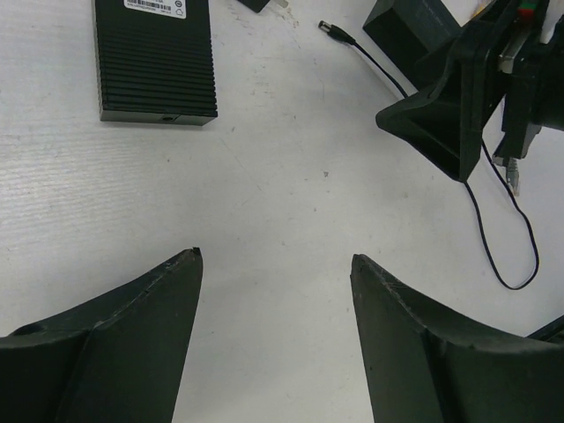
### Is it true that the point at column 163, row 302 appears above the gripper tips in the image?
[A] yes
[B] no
B

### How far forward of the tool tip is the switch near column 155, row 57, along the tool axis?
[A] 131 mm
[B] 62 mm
A

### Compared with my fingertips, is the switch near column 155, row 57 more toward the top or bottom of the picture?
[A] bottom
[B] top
B

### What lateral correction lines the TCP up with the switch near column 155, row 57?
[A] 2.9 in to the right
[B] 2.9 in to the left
B

